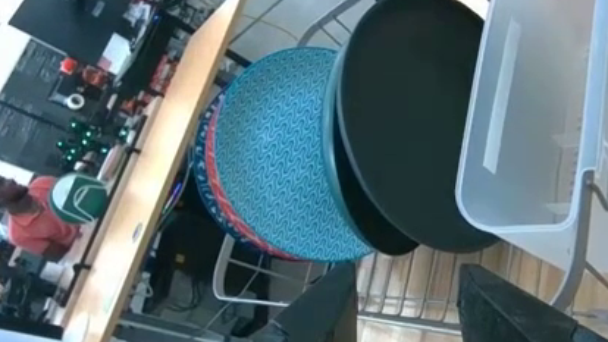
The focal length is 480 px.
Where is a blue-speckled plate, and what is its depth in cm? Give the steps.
Pixel: (268, 128)
Edges: (266, 58), (302, 257)
Size in the image = sqrt((302 - 266)^2 + (257 - 58)^2) = 202 px
Physical size ≈ 19.2 cm
Depth = focal length * physical size / size in the image = 480 * 19.2 / 202 = 45.6 cm
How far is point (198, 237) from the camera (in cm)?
226.3
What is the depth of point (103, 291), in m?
1.703
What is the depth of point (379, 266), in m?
0.506
